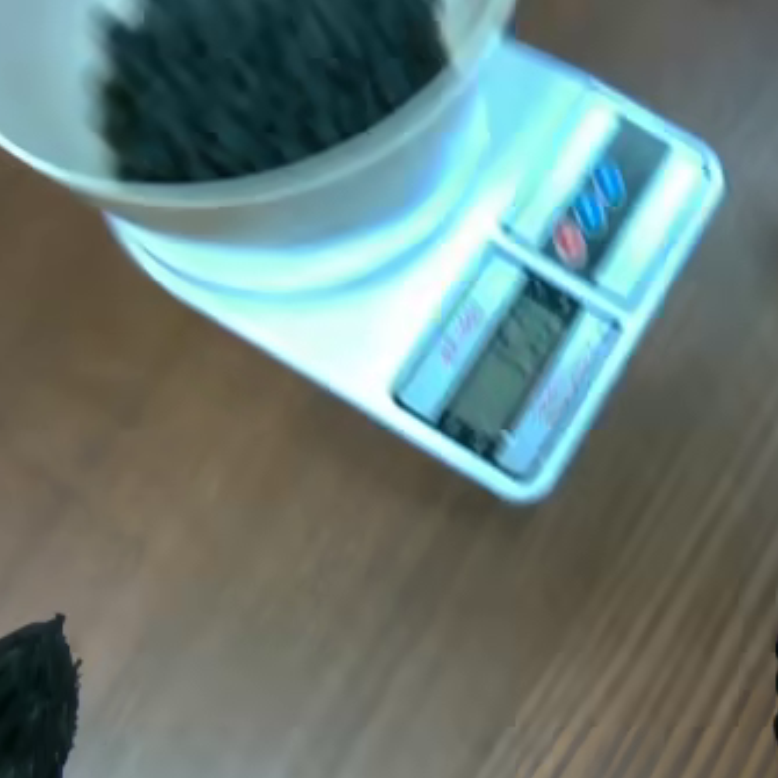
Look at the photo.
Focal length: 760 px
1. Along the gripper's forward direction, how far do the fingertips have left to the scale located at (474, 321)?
17.6 centimeters
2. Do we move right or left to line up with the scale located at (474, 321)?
Right
